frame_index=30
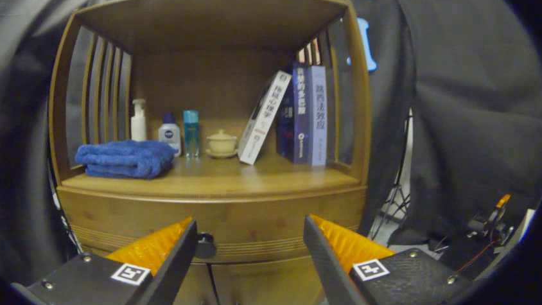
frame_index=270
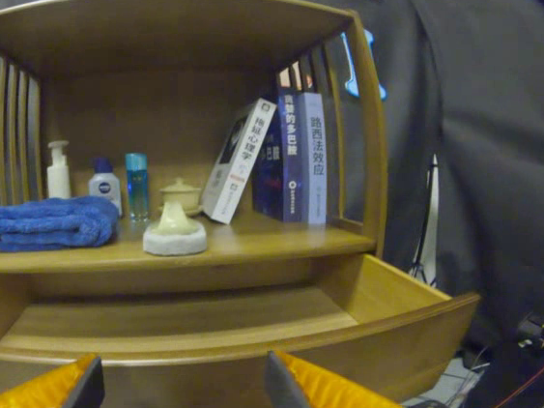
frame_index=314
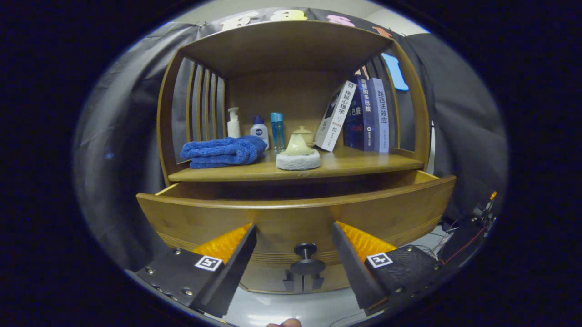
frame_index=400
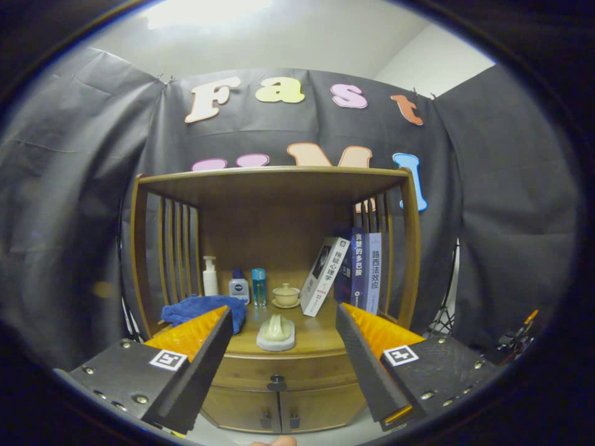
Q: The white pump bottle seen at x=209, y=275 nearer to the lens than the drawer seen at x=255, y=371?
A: No.
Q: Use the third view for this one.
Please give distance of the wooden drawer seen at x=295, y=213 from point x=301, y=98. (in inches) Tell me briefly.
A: About 20.4 inches.
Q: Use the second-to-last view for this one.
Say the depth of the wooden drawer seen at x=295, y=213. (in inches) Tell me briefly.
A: Estimated at 5.5 inches.
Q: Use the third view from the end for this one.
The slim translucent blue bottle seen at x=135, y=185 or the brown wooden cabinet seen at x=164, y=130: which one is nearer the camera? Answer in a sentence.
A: The slim translucent blue bottle is in front.
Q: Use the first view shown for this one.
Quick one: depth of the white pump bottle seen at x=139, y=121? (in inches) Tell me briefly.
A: 19.1 inches from the camera.
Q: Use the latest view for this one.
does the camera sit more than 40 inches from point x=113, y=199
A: No.
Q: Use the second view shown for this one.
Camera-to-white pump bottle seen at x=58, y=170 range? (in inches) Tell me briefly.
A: Looks like 19.3 inches.
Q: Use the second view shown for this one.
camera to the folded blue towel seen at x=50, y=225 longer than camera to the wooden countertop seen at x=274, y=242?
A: No.
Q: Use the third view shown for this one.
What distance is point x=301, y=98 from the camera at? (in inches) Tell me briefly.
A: 20.1 inches or so.
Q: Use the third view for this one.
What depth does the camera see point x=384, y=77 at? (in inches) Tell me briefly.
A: Looks like 11.0 inches.
